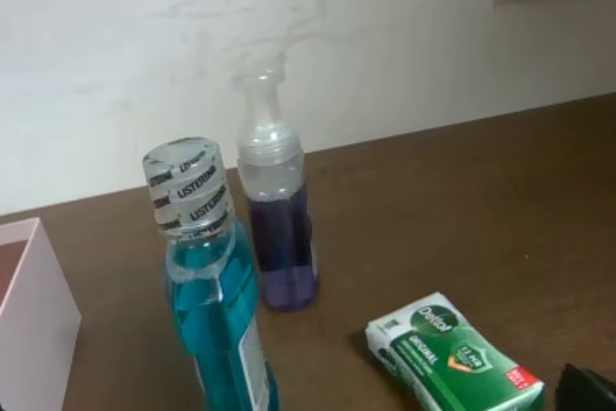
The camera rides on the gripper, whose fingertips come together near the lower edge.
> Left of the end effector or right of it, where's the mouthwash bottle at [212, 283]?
left
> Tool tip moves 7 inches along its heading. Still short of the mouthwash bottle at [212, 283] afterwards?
No
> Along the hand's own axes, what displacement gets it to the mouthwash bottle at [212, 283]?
Left by 0.7 inches, down by 1.7 inches, forward by 4.3 inches
